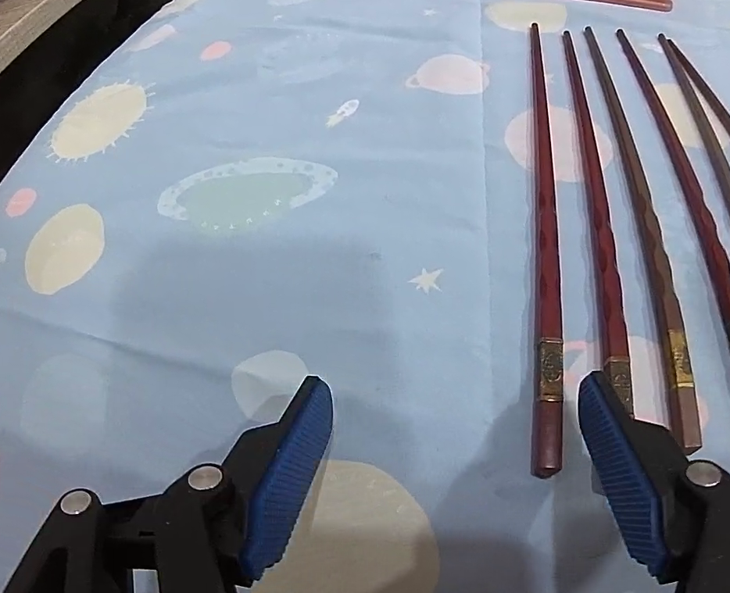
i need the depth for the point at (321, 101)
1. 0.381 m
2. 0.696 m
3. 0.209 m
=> 3.
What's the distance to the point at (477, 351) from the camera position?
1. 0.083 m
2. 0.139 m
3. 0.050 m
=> 2.
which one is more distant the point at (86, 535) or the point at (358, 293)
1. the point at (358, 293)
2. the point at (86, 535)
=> 1.
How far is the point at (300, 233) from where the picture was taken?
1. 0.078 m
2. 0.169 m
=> 2.
